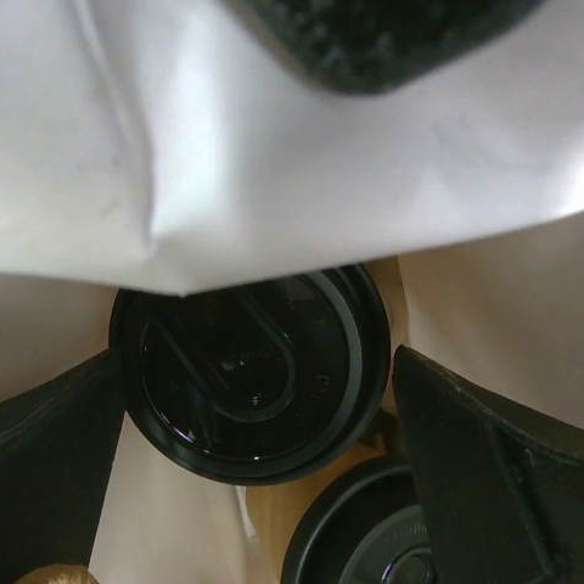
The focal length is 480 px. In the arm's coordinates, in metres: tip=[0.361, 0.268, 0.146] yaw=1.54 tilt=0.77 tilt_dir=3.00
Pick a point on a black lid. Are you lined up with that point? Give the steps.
Black lid: at (257, 380)
Going straight down, the gripper lands at: (260, 357)
Error right in the image: about -0.002 m
Error up in the image: about -0.004 m
Image right, in the arm's axes = (cos(yaw), sin(yaw)) = (cos(1.54), sin(1.54)) = (0.031, 1.000)
Image up, in the arm's axes = (-sin(yaw), cos(yaw)) = (-1.000, 0.031)
Move = error right * image right + error up * image up = -0.002 * (0.031, 1.000) + (-0.004) * (-1.000, 0.031) = (0.004, -0.002) m
Goal = tip + move = (0.361, 0.268) + (0.004, -0.002) = (0.365, 0.266) m
Length of the move = sqrt(0.004^2 + (-0.002)^2) = 0.004 m
Lined up (within 0.02 m)? 0.004 < 0.02, so yes
